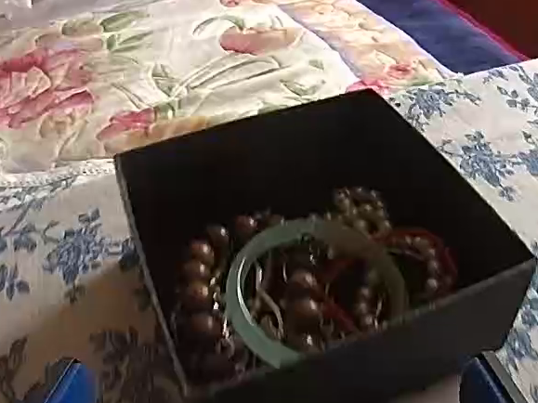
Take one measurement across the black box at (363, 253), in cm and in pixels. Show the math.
Physical span ≈ 14.6 cm
Edge pixels: (159, 312), (497, 215)
Span in pixels = √((497 − 159)² + (312 − 215)²) = 352 px
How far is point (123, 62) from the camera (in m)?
1.054
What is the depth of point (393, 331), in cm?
17.2
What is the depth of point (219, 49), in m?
1.062
